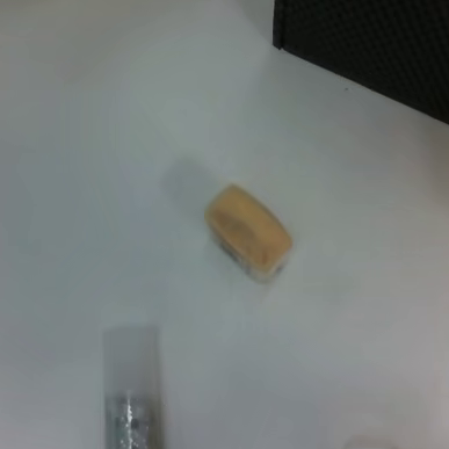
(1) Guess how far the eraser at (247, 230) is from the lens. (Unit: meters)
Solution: Roughly 0.174 meters.
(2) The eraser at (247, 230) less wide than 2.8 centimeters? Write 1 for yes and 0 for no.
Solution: 1
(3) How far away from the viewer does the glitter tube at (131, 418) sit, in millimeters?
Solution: About 190 millimeters from the camera.
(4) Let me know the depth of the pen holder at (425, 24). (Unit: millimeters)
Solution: Depth: 164 millimeters.
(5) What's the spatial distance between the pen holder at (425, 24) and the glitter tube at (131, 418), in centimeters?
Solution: Straight line: 12.4 centimeters.
